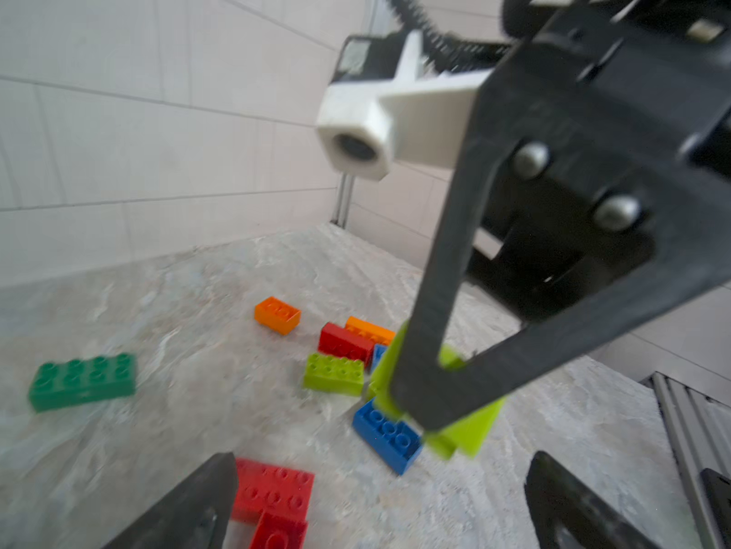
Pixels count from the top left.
Looking through the camera, pixel (69, 519) is about 195 mm away.
The distance from pixel (368, 351) to pixel (281, 333) is 109 mm.
In the comparison between pixel (211, 361) and pixel (290, 469), the closer to the camera is pixel (290, 469).
The distance from the camera to pixel (221, 186) is 538 mm.
The depth of pixel (281, 333) is 375 mm.
